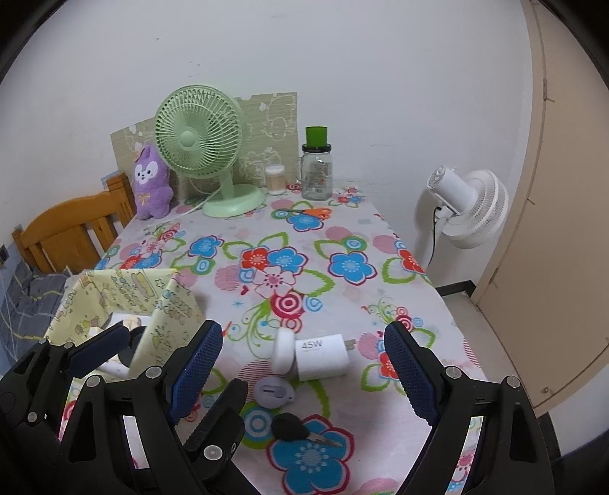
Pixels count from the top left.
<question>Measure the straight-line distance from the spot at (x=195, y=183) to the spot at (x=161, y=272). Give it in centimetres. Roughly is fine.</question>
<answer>50cm</answer>
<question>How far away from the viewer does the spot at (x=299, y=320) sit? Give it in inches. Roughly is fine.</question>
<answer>12in</answer>
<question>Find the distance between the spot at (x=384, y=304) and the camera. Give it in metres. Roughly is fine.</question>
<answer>0.32m</answer>
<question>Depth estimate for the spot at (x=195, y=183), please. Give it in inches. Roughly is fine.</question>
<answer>25in</answer>
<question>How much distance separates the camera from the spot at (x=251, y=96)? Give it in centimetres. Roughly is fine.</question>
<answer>52cm</answer>
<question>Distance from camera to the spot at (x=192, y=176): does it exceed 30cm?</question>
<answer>Yes</answer>
